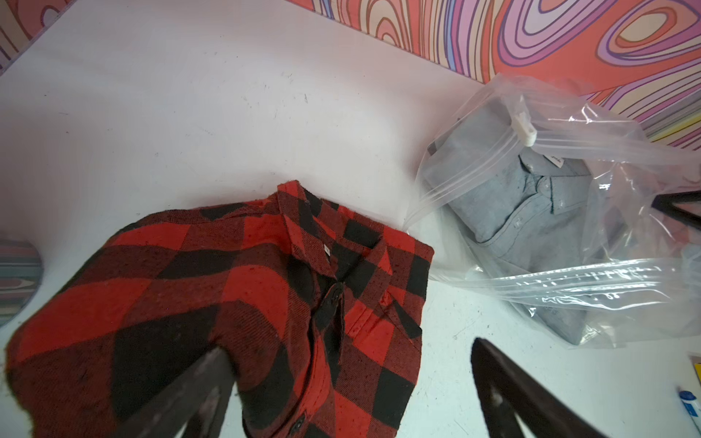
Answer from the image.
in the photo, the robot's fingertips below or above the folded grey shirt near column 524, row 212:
below
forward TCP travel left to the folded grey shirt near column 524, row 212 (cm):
22.7
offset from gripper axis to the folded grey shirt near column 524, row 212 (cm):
right by 22.7, down by 5.5
